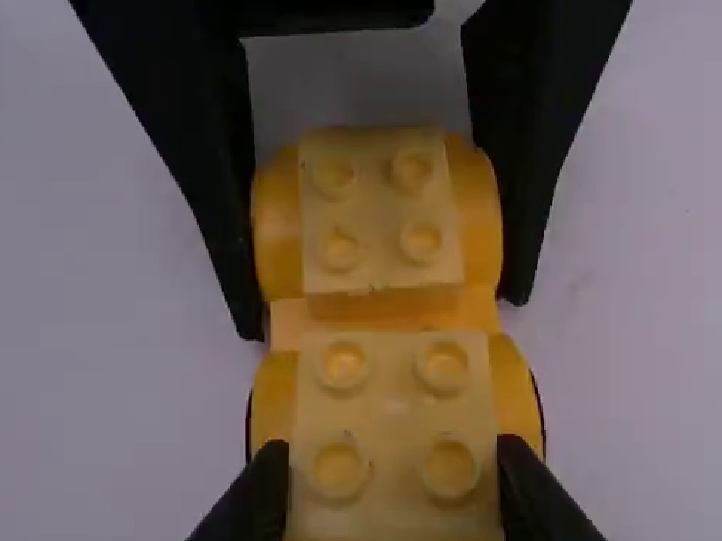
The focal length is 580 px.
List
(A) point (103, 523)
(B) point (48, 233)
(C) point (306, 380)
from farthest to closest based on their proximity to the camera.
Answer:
(B) point (48, 233) → (A) point (103, 523) → (C) point (306, 380)

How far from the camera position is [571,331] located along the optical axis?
14.8 cm

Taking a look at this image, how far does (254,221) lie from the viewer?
125 mm

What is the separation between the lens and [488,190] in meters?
0.12

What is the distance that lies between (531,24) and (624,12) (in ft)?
0.06

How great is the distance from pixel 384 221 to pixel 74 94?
0.399ft

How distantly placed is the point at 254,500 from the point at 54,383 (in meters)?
0.10

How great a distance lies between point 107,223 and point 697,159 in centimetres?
17.2

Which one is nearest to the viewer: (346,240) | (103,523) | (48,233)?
(346,240)

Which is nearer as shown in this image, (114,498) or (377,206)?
(377,206)

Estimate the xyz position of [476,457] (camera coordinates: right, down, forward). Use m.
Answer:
(0.017, 0.028, 0.085)

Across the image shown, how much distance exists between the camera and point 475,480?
3.28 inches

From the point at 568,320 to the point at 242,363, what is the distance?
0.09m

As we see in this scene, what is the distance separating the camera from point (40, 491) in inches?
5.52

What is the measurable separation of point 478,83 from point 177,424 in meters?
0.11

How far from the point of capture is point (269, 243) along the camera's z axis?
0.406 ft

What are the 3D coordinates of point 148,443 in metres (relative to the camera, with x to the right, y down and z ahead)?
(-0.051, 0.042, 0.143)

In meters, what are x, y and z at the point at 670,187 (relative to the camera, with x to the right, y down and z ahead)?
(0.090, -0.024, 0.163)

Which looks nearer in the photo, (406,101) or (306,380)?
(306,380)

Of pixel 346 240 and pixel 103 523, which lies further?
pixel 103 523

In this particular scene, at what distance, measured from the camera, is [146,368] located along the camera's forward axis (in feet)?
0.49

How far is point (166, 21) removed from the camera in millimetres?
97

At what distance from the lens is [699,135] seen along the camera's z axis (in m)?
0.17
